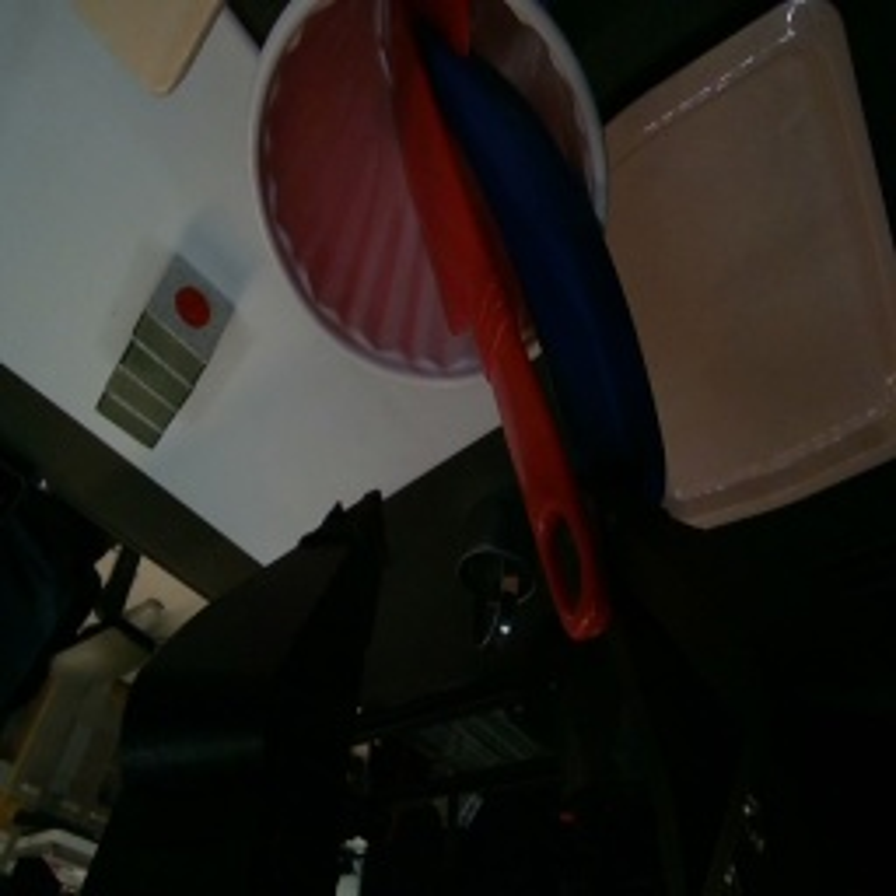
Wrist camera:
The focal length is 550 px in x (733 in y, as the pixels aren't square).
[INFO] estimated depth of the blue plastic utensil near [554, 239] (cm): 13.2
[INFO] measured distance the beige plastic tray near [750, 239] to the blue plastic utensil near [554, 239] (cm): 16.4
